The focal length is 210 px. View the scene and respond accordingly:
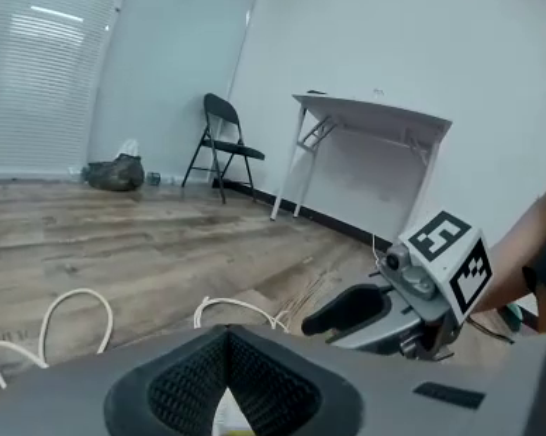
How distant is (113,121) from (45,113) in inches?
16.41

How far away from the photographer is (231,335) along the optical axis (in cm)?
9.7

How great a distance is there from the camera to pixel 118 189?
3.140 feet

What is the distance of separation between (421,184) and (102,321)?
174.6 cm

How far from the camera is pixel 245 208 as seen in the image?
1.463 metres

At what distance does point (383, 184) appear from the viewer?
1.486 m

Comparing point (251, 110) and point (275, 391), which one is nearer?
point (275, 391)

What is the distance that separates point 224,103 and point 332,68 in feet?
3.104

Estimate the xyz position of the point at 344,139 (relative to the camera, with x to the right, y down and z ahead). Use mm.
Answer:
(549, -585, 1575)

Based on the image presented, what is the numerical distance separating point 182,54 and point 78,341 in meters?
1.771

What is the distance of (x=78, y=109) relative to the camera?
813mm

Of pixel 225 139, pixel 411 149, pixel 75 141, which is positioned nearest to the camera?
pixel 75 141

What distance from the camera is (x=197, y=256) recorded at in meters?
0.615

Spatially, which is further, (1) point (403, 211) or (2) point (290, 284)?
(1) point (403, 211)

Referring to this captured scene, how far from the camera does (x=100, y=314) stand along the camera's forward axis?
0.276m

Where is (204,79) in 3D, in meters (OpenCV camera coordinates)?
(-0.503, -1.129, 1.473)

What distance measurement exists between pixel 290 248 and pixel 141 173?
97.5 cm

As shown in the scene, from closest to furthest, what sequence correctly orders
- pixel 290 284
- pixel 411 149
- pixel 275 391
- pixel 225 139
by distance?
1. pixel 275 391
2. pixel 290 284
3. pixel 411 149
4. pixel 225 139

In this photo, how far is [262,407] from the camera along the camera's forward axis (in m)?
0.077

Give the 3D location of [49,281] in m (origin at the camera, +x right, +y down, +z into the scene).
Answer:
(-0.443, 0.133, 0.273)

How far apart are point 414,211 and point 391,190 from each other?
0.699 feet

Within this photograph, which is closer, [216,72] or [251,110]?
[216,72]

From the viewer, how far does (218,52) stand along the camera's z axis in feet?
4.851
